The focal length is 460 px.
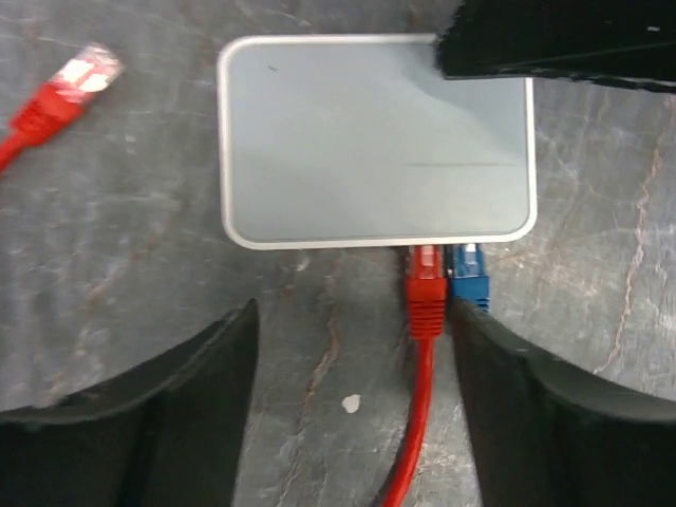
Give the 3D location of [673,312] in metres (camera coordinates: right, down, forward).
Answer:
(0.132, 0.023, 0.172)

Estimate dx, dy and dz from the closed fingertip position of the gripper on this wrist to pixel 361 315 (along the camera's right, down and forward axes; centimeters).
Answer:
(0.3, 0.4, 2.3)

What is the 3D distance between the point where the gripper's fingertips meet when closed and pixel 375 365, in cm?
3.4

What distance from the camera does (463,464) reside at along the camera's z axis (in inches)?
6.79

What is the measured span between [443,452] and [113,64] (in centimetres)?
18.7

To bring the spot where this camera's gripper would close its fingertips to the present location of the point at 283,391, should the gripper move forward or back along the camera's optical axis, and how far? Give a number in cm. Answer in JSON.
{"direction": "forward", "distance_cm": 2.4}

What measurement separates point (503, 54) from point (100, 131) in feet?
0.464

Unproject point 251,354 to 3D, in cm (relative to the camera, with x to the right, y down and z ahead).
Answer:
(-2.5, 2.9, 13.5)

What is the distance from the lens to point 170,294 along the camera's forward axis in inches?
6.79

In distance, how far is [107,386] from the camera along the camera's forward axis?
8.3 cm

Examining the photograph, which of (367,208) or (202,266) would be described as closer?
(367,208)

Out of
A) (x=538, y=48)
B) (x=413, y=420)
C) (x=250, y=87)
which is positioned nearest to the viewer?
(x=538, y=48)

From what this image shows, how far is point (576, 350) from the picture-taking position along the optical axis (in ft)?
0.564

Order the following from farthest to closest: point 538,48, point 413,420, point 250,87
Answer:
point 413,420
point 250,87
point 538,48

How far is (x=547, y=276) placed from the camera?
0.564 feet

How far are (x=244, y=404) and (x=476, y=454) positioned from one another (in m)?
0.064

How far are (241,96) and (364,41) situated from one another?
4.4 centimetres

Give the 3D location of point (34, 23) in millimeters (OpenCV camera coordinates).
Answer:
(-110, -84, 172)

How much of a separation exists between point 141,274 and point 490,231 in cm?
12.7

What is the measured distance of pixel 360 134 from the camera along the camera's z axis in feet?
0.490

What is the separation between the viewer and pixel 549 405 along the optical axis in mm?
72

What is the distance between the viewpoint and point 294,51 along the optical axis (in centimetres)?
14.9

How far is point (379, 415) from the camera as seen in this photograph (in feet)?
0.566

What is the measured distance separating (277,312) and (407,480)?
0.080 meters

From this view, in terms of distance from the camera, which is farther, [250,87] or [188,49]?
[188,49]

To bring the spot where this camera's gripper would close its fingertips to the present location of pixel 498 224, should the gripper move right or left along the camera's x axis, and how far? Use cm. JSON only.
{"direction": "right", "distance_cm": 4.8}

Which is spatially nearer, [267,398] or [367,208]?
[367,208]
